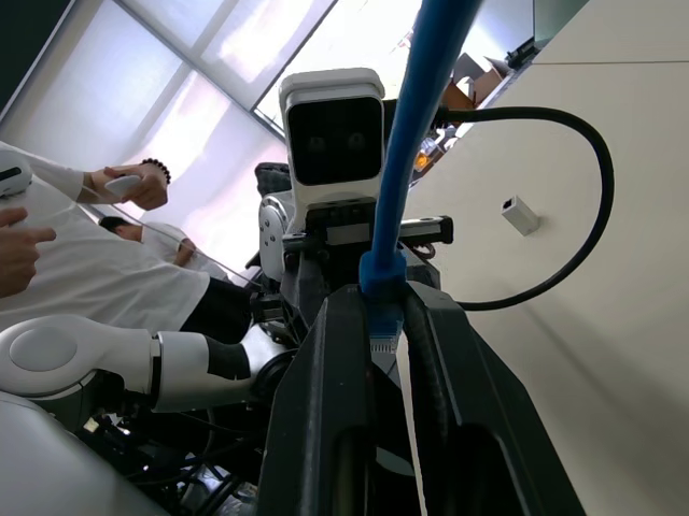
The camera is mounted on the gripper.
- white coupler position in the image: (x=519, y=213)
